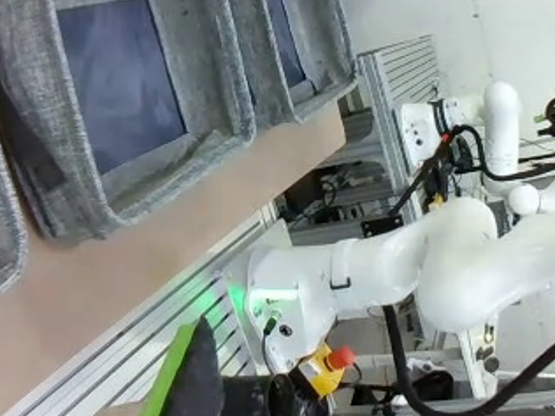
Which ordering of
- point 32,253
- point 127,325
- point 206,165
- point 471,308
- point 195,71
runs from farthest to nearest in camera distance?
point 471,308, point 127,325, point 195,71, point 206,165, point 32,253

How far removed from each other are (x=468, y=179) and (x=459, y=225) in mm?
1471

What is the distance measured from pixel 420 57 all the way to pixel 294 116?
79.11 inches

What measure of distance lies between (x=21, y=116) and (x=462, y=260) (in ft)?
2.03

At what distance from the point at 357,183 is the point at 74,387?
1967 mm

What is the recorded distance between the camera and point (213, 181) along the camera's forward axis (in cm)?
74.6

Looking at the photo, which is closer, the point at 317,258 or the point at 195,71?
the point at 195,71

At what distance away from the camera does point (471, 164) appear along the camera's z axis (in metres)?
2.20

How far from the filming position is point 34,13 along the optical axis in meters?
0.42

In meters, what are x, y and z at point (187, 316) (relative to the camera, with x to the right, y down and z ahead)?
(-0.131, 0.155, 0.901)

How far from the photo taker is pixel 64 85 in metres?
0.43

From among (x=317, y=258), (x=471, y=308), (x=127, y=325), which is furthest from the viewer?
(x=317, y=258)

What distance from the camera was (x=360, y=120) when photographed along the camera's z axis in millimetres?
2202

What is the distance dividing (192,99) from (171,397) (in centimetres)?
61.7

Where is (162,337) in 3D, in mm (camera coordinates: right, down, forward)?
(-157, 175, 843)

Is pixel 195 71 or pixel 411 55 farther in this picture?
pixel 411 55

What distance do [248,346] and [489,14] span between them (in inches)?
115.95

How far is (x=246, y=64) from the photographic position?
771mm

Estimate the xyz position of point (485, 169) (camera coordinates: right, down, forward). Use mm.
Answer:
(675, -122, 1997)

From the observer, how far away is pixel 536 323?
373.1 centimetres

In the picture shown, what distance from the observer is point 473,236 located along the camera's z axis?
0.87 m

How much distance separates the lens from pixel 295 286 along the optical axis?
0.99 m

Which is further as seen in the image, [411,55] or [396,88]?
[411,55]
